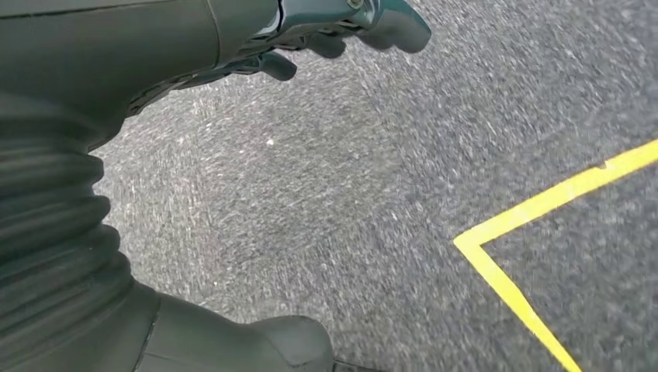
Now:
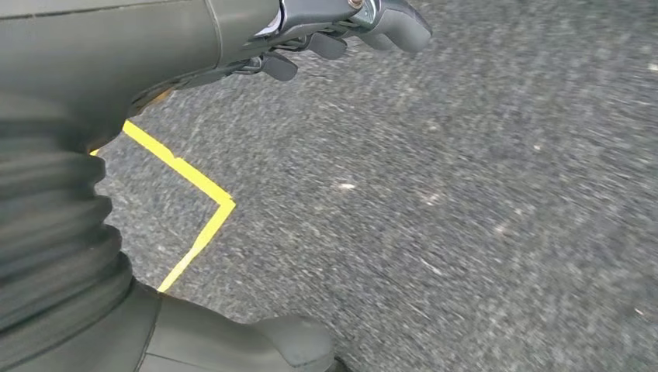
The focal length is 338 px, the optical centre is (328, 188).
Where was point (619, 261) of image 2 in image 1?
out of view
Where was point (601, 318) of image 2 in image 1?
out of view
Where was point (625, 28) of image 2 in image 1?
out of view
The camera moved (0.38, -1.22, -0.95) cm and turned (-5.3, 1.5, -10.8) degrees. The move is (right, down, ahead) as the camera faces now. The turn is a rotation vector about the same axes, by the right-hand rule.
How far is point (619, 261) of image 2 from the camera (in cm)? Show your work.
Same point in image 1: out of view, so can't triangulate
Depth ≈ 37.7 cm
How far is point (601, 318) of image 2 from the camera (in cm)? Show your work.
Same point in image 1: out of view, so can't triangulate
Depth ≈ 36.6 cm
